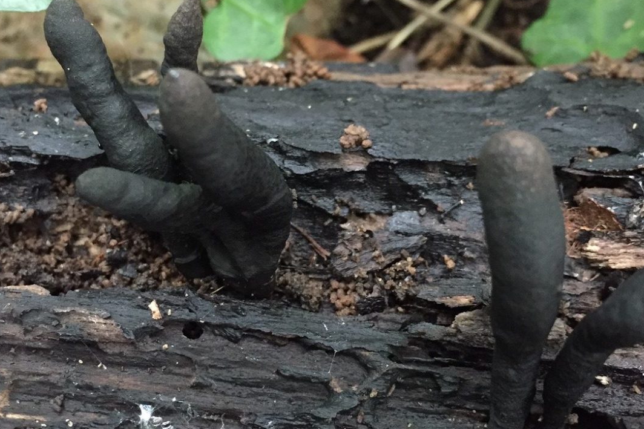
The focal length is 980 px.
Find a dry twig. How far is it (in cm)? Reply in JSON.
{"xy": [442, 17], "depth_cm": 26.0}
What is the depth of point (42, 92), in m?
0.19
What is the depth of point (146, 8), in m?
0.25
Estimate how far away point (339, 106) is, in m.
0.19
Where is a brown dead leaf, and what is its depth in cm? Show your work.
Pixel: (324, 49)
Endpoints: (291, 42), (365, 60)
Size in the image = √((365 − 291)² + (60 − 42)²) = 76 px
True size ≈ 2.0 cm
Distance = focal length × true size / size in the image = 980 × 2.0 / 76 = 25.8 cm
